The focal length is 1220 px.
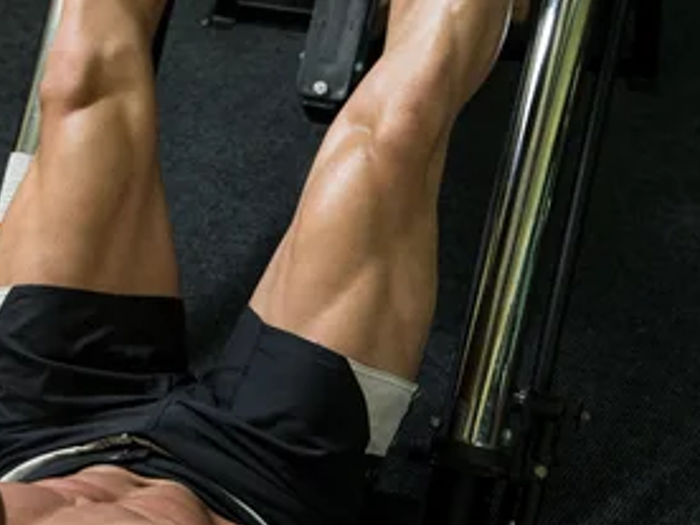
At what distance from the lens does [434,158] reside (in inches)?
46.2

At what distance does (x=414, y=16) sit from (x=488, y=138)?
77 cm

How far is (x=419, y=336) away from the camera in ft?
3.70

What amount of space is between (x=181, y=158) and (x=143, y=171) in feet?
2.35

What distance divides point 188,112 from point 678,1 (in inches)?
38.7

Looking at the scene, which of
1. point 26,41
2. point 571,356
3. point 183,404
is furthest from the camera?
point 26,41

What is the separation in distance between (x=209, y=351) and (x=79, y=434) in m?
0.50

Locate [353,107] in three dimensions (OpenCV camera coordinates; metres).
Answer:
(0.00, -0.15, 1.19)

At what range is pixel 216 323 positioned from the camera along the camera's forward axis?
5.35 feet

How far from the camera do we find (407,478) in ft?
4.70

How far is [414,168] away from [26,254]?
37 cm

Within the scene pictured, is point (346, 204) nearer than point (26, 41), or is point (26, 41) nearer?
point (346, 204)

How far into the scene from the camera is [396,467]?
4.74 ft

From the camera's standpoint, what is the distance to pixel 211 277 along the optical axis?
1.70 meters

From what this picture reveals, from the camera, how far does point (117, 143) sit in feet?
3.93

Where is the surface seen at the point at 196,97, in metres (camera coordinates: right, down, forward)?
(-0.26, -0.28, 2.05)

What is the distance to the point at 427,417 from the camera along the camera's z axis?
1.52 metres

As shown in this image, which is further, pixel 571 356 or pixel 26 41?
pixel 26 41

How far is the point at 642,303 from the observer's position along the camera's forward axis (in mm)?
1676

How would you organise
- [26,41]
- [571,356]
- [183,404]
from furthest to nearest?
1. [26,41]
2. [571,356]
3. [183,404]

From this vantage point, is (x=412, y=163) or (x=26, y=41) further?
(x=26, y=41)

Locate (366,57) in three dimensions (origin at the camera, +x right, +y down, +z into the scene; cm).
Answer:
(2, -23, 138)

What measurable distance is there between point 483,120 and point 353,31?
0.68 meters
